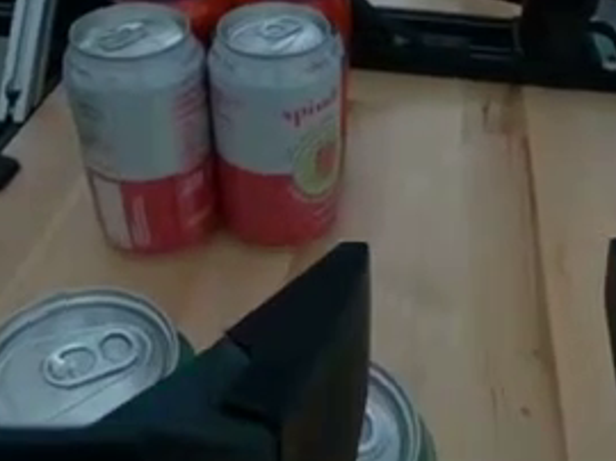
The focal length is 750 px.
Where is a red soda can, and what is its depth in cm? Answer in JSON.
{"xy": [274, 60], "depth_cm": 34.9}
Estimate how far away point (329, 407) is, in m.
0.079
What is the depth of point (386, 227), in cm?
43.5
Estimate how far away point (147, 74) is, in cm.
34.4
